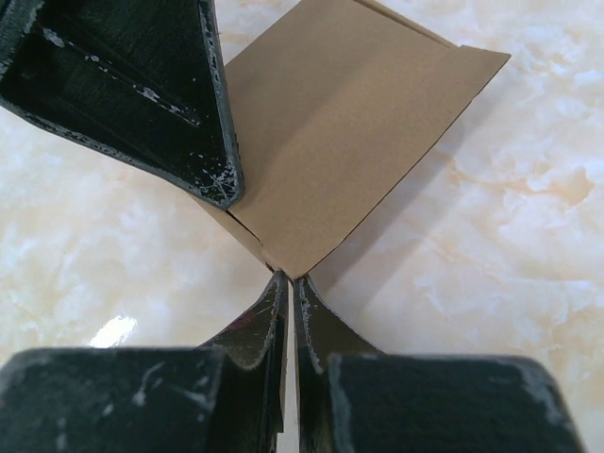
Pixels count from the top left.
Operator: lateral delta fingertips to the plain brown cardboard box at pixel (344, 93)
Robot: right 0.022 m
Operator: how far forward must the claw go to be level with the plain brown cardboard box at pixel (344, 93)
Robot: approx. 0.066 m
